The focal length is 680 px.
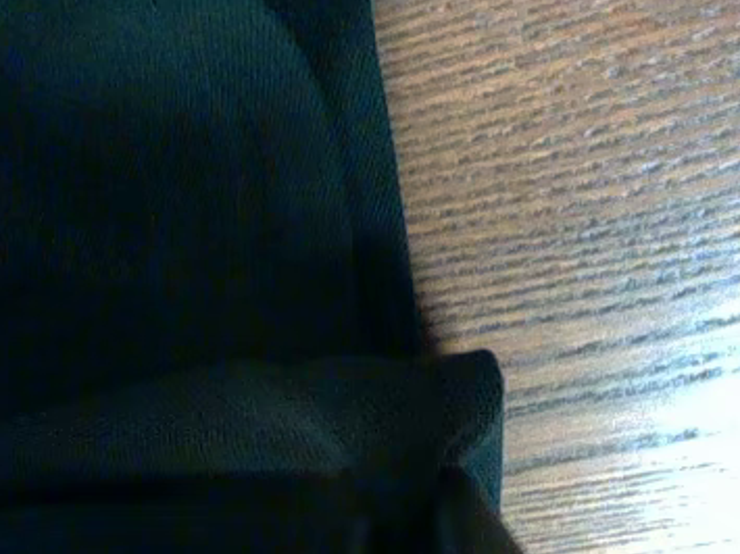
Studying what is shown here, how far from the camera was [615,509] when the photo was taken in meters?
0.121

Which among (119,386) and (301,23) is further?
(119,386)

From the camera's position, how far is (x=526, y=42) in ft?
0.353

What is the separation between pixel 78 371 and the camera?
0.134m

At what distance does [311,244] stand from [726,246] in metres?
0.070

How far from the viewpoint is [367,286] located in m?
0.119

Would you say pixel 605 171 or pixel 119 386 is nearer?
pixel 605 171

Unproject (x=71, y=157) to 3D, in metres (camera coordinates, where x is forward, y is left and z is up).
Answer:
(0.124, 0.054, 0.022)

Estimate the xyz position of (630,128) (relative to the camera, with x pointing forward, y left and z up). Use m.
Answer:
(0.107, -0.043, 0.024)

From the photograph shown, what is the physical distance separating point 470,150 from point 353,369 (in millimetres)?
43

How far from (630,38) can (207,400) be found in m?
0.098

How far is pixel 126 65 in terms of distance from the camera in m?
0.118

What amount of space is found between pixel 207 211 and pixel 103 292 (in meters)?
0.027

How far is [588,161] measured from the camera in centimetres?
11.0

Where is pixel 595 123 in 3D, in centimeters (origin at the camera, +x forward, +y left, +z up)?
(10.8, -3.7, 2.5)

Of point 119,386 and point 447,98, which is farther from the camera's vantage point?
point 119,386

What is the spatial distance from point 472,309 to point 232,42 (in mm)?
61

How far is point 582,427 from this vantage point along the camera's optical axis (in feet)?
0.392

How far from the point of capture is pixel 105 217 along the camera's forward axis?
126mm

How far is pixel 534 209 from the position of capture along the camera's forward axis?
11.3 centimetres

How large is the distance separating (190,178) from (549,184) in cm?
6.3
